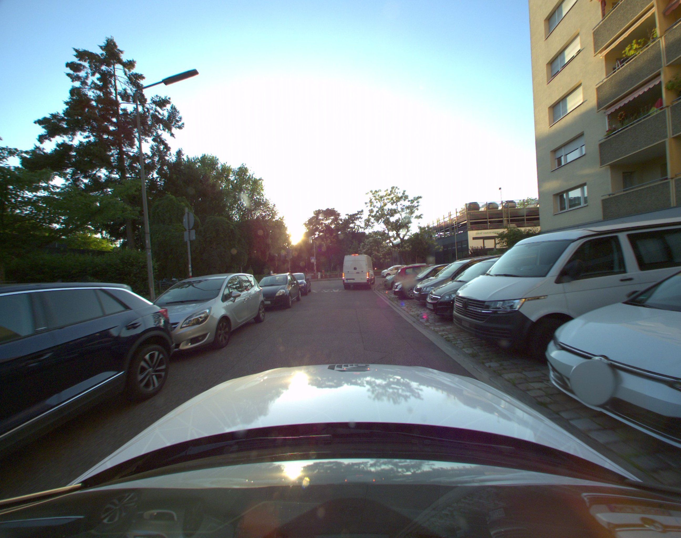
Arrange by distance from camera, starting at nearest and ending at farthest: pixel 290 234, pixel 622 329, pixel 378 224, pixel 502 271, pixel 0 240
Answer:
pixel 622 329 < pixel 502 271 < pixel 0 240 < pixel 378 224 < pixel 290 234

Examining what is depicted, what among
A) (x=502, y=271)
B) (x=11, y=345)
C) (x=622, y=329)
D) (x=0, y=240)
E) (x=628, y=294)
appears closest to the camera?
(x=11, y=345)

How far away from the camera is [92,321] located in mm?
2709

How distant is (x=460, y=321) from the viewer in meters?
4.73

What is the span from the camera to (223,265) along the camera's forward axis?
54.3ft

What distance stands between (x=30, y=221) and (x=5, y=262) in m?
2.00

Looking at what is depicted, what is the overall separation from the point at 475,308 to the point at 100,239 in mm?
32332

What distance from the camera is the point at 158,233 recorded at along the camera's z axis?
15298 millimetres

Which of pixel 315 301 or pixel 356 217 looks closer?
pixel 315 301

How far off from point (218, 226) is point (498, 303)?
17.1 m

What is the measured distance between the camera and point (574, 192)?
15348mm

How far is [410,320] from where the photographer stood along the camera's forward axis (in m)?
7.82

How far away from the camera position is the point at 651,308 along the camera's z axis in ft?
8.85

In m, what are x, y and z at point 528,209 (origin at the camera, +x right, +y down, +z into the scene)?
(26.55, -8.27, 36.86)

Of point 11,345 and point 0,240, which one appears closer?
point 11,345

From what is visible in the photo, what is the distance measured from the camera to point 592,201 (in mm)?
13619

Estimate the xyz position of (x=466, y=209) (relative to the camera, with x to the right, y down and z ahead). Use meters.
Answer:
(17.75, -8.31, 37.25)

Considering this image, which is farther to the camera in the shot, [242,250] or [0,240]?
[242,250]

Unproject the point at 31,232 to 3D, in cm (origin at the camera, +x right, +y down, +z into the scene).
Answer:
(-1059, -115, 859)

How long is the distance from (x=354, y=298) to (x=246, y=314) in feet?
24.1

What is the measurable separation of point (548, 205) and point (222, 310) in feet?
66.4

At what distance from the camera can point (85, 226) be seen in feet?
34.6

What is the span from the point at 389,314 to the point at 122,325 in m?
7.21
